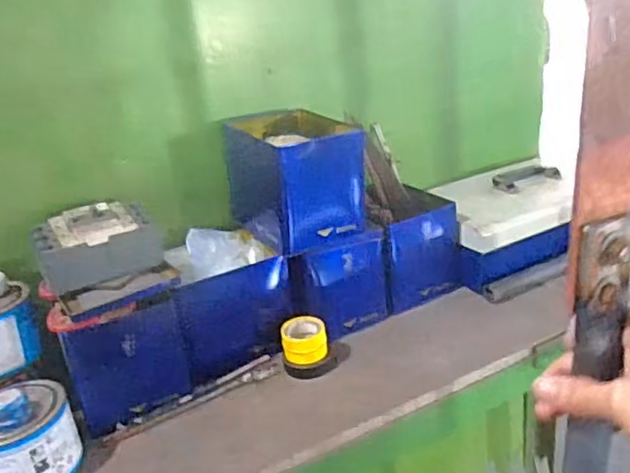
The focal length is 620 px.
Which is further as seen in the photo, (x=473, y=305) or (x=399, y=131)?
(x=399, y=131)

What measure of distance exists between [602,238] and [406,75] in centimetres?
73.8

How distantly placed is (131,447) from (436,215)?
0.51 metres

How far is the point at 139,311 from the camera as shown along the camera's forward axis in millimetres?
720

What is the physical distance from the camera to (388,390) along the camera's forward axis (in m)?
0.78

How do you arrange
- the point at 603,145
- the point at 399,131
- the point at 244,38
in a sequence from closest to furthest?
1. the point at 603,145
2. the point at 244,38
3. the point at 399,131

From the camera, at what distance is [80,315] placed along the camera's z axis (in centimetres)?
68.9

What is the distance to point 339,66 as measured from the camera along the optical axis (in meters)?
0.95

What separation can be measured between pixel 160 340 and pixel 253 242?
20.6cm

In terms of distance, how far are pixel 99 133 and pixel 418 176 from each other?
1.726 feet

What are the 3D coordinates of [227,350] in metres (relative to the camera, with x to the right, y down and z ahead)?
(-0.112, 0.146, 0.792)

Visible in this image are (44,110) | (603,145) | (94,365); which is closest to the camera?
(603,145)

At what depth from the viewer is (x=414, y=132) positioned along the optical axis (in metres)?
1.04

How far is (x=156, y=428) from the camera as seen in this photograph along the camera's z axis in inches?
28.35

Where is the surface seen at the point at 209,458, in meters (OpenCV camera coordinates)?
(-0.118, 0.249, 0.696)

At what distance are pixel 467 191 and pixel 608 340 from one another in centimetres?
75.8

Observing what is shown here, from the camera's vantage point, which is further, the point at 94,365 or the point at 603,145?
the point at 94,365

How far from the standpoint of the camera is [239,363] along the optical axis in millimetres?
801

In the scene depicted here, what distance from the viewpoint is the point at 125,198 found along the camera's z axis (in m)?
0.84

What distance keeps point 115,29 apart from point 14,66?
12.7 centimetres

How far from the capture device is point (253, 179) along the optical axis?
0.80m

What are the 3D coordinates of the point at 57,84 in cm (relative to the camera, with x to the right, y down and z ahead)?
(-31.6, -18.7, 76.2)

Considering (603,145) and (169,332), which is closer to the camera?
(603,145)
